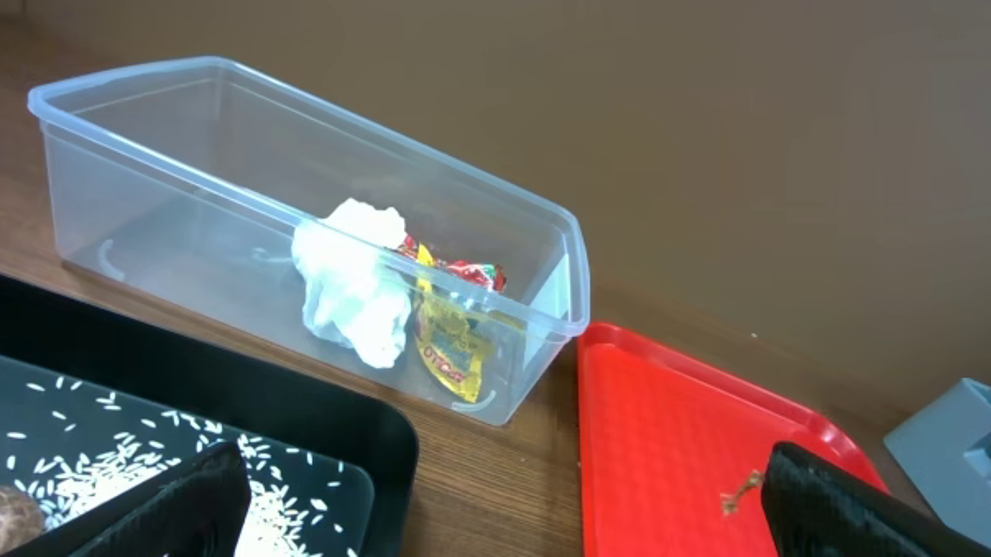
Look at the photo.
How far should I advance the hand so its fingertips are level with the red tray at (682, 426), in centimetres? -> ~26.6 centimetres
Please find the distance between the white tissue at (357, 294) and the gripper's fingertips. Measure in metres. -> ~0.223 metres
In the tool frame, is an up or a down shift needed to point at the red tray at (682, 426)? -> down
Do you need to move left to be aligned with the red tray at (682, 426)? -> no
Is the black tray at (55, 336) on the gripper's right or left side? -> left
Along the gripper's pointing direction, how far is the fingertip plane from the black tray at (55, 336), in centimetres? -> ~13.8 centimetres
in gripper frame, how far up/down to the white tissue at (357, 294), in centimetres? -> 6.7 centimetres down
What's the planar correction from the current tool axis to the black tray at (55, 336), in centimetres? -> 21.1 centimetres left / 5.9 centimetres down
